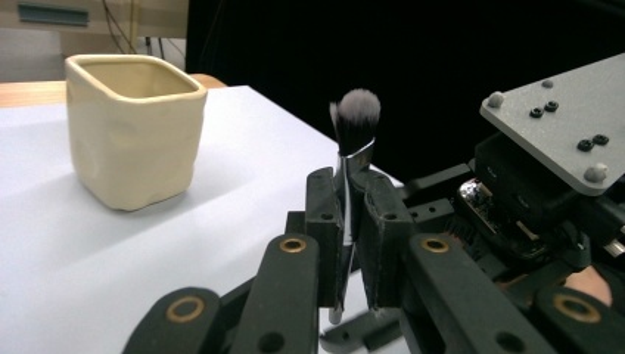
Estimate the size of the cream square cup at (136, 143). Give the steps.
Actual size ≈ 13.2 cm
Opposite edges: (136, 55), (136, 208)
Size in the image = 208 - 55 = 153 px
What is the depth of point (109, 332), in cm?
19.3
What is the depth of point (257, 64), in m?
1.176
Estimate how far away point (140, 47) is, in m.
1.501
